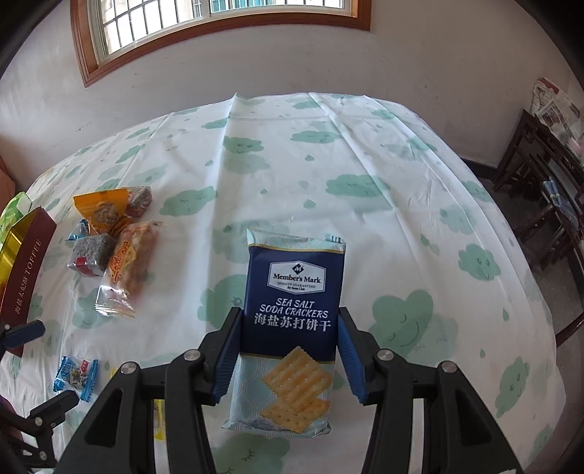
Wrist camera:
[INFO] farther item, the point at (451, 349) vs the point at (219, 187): point at (219, 187)
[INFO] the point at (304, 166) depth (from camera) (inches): 9.8
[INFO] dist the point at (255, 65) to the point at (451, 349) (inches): 47.3
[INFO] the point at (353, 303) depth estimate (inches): 6.1
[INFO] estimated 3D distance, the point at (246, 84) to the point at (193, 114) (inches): 27.8
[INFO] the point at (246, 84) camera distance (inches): 34.0
